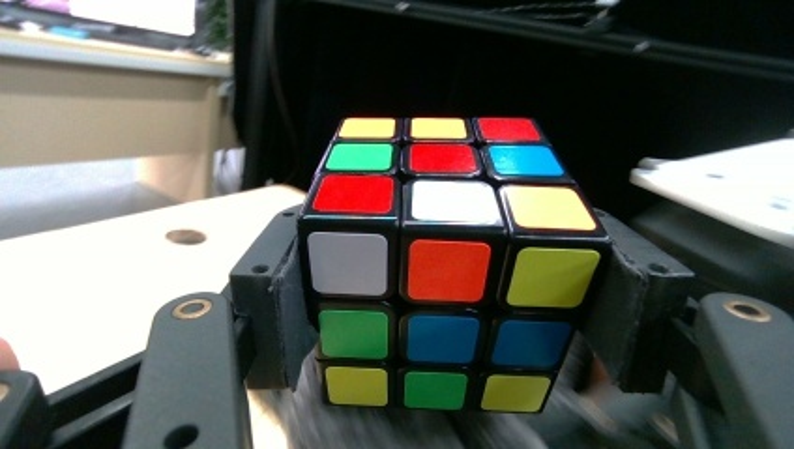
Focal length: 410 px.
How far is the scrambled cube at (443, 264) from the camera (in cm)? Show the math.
Actual size: about 6.2 cm
Edges: (302, 264), (603, 264)
Size in pixels = 603 - 302 = 301 px
Depth = focal length * actual size / size in pixels = 410 * 6.2 / 301 = 8.4 cm
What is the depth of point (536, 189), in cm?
9.0
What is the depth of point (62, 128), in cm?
132.1
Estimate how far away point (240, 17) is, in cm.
141.4
